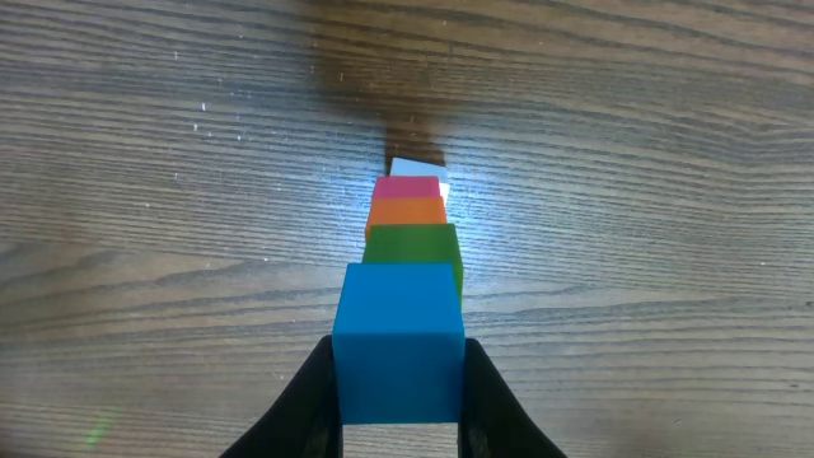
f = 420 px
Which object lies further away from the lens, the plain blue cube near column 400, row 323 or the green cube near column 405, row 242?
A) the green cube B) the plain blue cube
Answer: A
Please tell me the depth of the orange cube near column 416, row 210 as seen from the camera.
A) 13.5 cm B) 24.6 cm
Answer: A
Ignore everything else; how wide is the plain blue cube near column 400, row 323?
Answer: 2.5 cm
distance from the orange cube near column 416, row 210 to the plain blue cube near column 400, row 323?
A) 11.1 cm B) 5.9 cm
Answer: B
